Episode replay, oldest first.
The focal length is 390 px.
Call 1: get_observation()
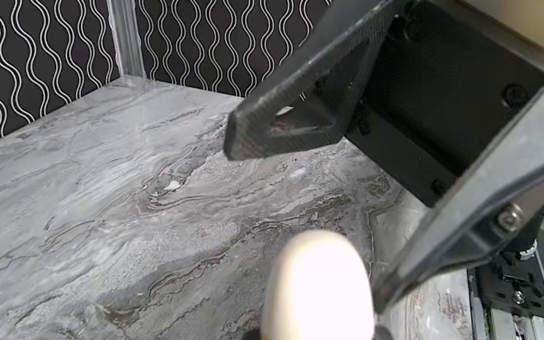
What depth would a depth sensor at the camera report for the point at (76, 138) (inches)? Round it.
Around 27 in.

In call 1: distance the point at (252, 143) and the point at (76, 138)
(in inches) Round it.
Around 25 in.

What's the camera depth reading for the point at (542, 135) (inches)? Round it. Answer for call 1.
Around 4 in.

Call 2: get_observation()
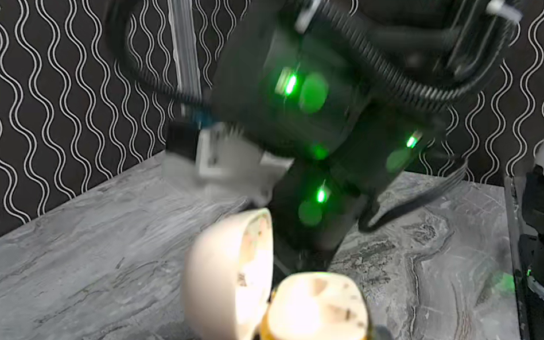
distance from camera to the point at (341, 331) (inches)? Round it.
Around 3 in.

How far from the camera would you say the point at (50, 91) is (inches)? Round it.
Around 28 in.

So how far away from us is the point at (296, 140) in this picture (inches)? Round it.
Around 8 in.

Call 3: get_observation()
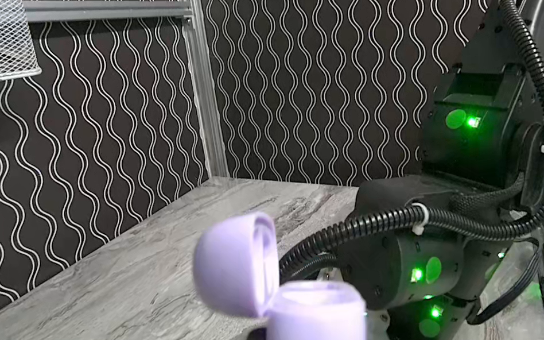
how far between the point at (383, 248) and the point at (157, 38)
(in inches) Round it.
Around 32 in.

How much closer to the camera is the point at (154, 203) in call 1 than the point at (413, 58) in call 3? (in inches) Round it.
7 in.

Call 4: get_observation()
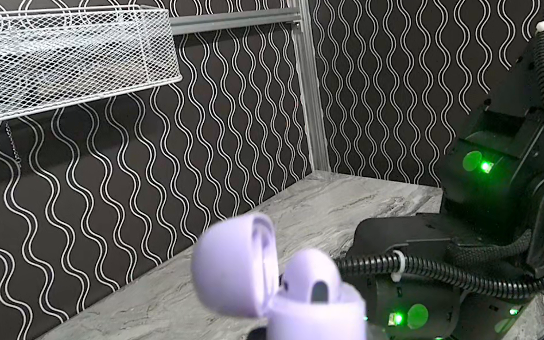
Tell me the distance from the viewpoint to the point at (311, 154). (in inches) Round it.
Around 43 in.

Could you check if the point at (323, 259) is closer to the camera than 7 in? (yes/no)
Yes.

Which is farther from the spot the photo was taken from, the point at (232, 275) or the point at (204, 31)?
The point at (204, 31).

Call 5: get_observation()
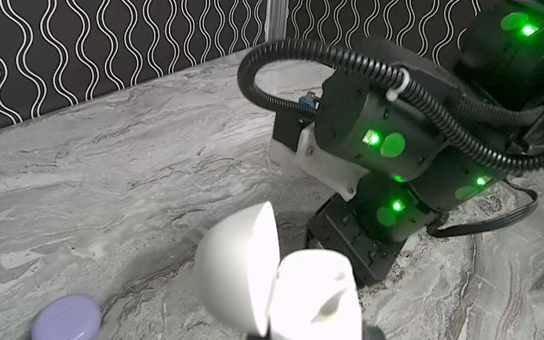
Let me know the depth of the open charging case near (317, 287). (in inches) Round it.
Around 3 in.

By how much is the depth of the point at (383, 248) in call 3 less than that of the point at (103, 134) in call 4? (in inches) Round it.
19 in.

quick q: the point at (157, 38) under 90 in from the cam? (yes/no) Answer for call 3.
Yes.

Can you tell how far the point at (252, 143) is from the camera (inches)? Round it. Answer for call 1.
Around 5 in.

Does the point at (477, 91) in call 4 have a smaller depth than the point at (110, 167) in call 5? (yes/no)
No.

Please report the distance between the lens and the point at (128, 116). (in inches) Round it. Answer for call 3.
Around 33 in.

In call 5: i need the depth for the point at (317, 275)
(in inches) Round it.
Around 4 in.

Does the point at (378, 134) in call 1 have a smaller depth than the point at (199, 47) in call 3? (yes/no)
Yes.

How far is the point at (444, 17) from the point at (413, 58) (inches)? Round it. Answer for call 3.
Around 4 in.

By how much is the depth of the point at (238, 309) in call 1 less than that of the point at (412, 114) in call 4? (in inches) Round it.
17 in.

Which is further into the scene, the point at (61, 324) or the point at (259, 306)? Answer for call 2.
The point at (61, 324).

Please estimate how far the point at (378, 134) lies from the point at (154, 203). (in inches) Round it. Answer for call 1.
Around 17 in.

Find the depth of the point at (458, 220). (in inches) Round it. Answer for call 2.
Around 23 in.

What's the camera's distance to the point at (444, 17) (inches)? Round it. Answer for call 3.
Around 26 in.

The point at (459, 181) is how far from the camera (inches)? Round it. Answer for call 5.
Around 9 in.

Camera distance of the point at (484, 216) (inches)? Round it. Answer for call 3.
Around 9 in.

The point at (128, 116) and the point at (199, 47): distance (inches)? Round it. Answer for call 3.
Around 10 in.

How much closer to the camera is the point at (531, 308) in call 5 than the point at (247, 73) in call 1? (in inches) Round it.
17 in.

